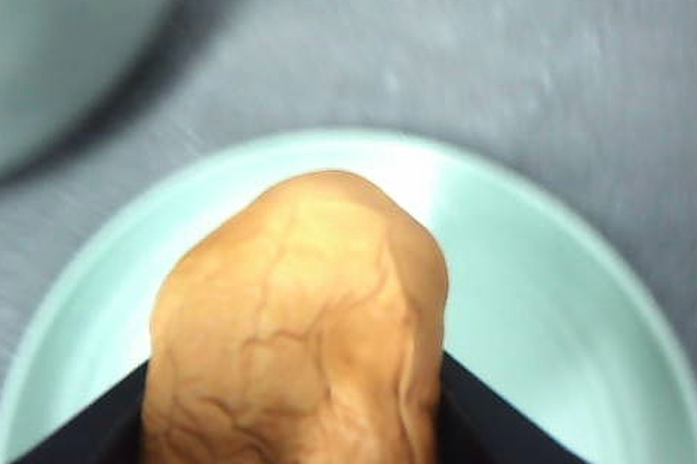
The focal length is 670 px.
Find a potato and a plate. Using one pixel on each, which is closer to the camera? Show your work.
Potato: at (289, 443), depth ≈ 8.5 cm
Plate: at (553, 322), depth ≈ 20.5 cm
Compare the depths: 8.5 < 20.5
Closer: potato
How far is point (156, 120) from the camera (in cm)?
26.3
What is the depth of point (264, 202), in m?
0.104
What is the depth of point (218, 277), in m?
0.096
